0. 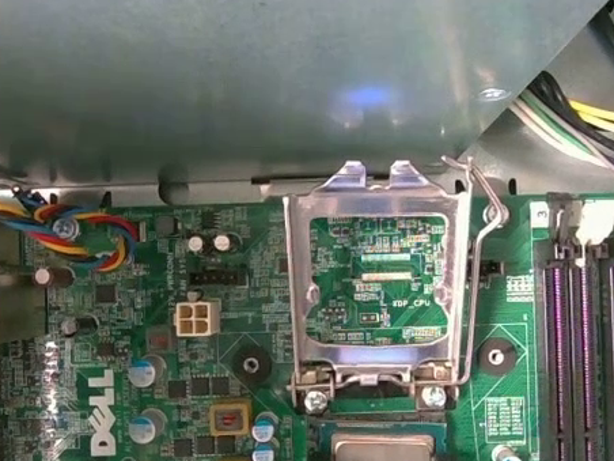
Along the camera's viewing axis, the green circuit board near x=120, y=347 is 0.17 meters out.
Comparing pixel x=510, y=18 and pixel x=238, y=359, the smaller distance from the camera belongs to pixel x=510, y=18.
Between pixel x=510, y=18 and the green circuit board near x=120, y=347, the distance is 0.14 meters.
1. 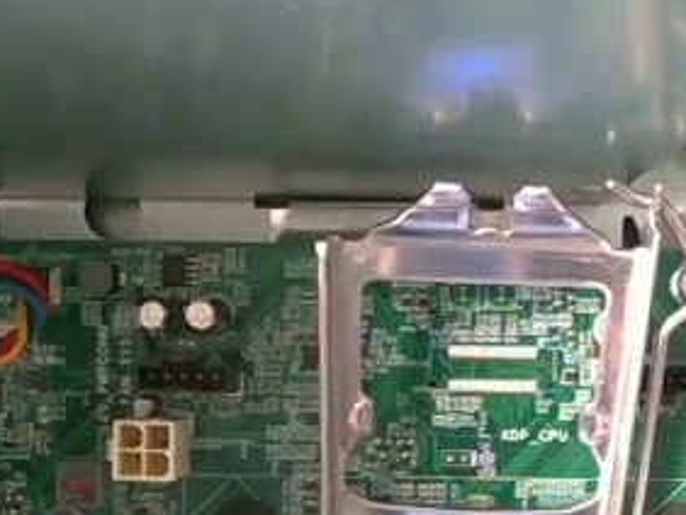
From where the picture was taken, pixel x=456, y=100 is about 0.11 meters away.
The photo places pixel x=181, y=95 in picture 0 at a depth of 0.10 meters.
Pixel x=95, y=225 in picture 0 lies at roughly 0.17 meters from the camera.
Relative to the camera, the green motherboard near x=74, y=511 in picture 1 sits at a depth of 0.16 meters.
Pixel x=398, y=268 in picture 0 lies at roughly 0.16 meters from the camera.
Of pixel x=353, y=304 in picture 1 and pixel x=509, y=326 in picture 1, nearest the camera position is pixel x=353, y=304 in picture 1.
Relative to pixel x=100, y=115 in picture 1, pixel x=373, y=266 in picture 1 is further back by 0.02 meters.
